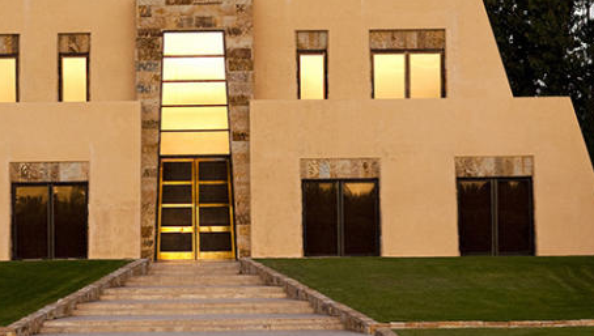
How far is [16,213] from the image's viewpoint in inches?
1300

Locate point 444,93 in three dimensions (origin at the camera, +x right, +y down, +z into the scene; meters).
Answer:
(4.05, -2.06, 36.63)

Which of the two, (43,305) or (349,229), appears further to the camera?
(349,229)

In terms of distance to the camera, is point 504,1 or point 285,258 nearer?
point 285,258

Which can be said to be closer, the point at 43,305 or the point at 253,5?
the point at 43,305

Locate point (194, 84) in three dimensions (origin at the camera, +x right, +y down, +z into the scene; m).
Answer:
(-2.79, -2.27, 35.46)

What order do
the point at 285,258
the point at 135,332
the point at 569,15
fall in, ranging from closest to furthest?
the point at 135,332
the point at 285,258
the point at 569,15

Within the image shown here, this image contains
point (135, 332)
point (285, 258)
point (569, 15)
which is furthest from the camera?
point (569, 15)

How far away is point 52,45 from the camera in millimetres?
35820

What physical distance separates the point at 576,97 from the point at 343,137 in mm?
16462

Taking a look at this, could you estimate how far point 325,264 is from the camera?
29.0 m

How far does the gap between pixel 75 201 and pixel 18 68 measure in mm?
4935

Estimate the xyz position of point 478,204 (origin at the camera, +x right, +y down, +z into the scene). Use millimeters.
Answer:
(4577, 927, 33702)

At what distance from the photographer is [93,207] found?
33.0 metres

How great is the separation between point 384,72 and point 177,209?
22.6 ft

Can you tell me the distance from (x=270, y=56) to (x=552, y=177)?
26.9ft

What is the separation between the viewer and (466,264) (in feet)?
93.1

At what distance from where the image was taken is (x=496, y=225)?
33714 mm

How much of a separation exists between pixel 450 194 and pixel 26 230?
425 inches

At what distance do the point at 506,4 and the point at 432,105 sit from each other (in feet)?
53.2

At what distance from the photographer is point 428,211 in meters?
33.5

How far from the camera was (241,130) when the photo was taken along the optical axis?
34358 mm

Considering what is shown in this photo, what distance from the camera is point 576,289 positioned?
81.6 feet
